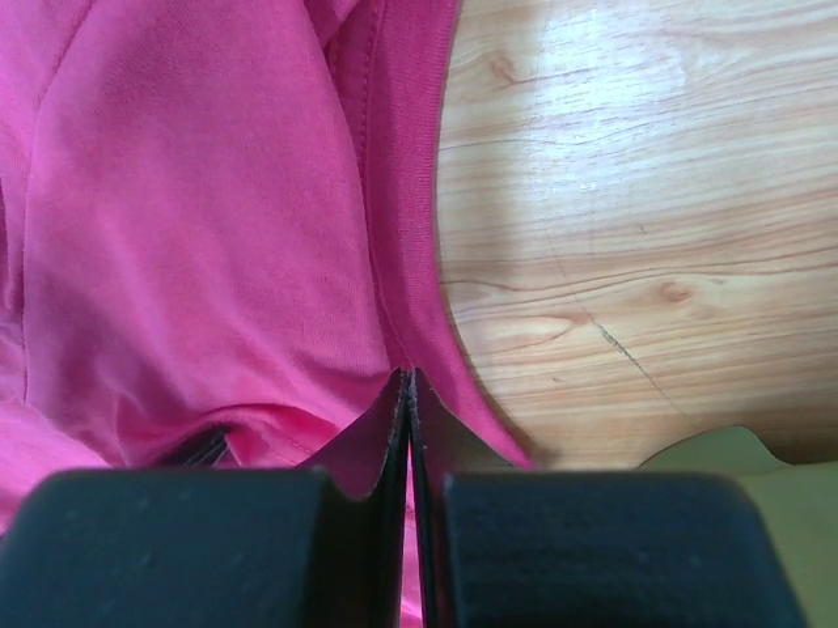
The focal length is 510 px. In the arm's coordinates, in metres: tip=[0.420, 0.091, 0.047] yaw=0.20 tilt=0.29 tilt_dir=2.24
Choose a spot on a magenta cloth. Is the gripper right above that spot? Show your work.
Magenta cloth: at (219, 162)
Where the gripper would land: (418, 337)
Offset right in the image ≈ -0.051 m
Offset up in the image ≈ 0.059 m
Image right, in the arm's axes = (cos(yaw), sin(yaw)) = (cos(0.20), sin(0.20)) = (0.980, 0.199)
Image up, in the arm's axes = (-sin(yaw), cos(yaw)) = (-0.199, 0.980)
Move = offset right × image right + offset up × image up = -0.051 × (0.980, 0.199) + 0.059 × (-0.199, 0.980) = (-0.062, 0.048) m
Target = tip + move = (0.420, 0.091) + (-0.062, 0.048) = (0.358, 0.139) m
Distance to move = √((-0.062)² + 0.048²) = 0.078 m
Lined up (within 0.02 m)? 0.078 ≥ 0.02, so no
